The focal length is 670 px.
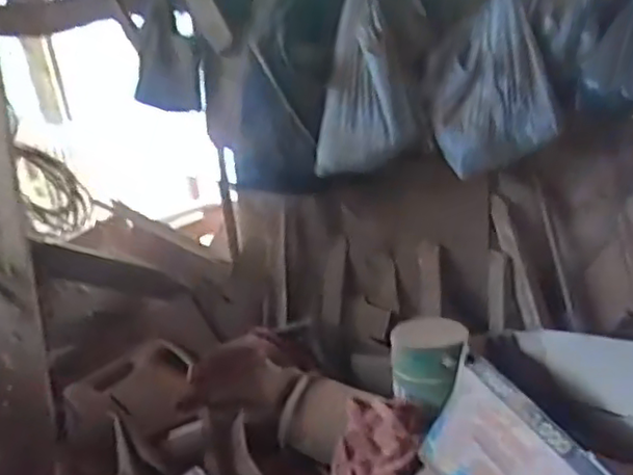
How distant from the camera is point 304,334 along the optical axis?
5.636 ft

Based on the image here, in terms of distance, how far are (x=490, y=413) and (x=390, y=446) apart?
0.985 feet

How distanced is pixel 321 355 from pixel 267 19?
82.9cm

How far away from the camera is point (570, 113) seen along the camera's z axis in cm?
146.8

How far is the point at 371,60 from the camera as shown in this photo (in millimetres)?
1374

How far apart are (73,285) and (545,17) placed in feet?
4.879

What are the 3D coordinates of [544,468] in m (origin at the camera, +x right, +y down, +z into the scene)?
(0.391, 0.397, 1.117)

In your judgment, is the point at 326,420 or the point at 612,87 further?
the point at 326,420

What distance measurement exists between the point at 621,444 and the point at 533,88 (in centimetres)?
74.6

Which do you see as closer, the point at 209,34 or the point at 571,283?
the point at 209,34

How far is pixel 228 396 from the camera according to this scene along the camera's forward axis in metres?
1.685

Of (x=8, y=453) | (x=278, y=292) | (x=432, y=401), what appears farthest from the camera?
(x=278, y=292)

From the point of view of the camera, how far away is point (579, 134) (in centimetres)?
153.4

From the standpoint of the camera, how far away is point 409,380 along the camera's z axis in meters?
1.488

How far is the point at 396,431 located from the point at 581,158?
31.53 inches

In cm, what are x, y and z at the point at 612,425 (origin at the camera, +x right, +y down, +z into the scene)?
(58.6, 37.2, 127.6)

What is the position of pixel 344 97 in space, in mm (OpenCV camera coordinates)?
(61, -296, 1429)

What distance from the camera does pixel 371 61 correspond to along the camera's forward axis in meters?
1.374

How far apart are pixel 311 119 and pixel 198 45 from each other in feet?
0.923

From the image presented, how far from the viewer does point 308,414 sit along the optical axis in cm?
154.2

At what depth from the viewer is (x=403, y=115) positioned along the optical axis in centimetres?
144.8

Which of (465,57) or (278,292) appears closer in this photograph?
(465,57)

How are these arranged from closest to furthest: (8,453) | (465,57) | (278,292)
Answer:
(465,57) < (8,453) < (278,292)
